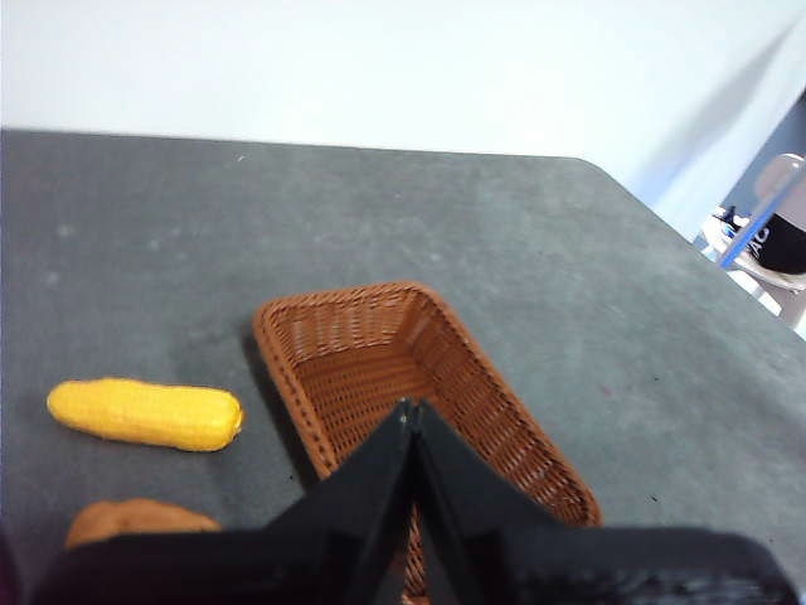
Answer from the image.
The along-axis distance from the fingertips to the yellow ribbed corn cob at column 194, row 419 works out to 25.1 cm.
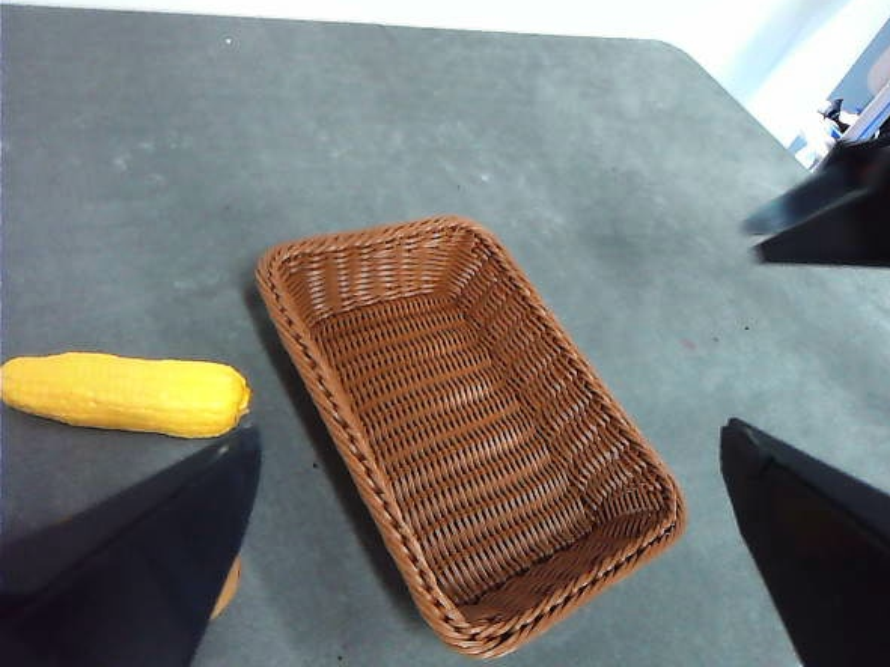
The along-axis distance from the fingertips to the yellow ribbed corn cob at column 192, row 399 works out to 24.4 cm.
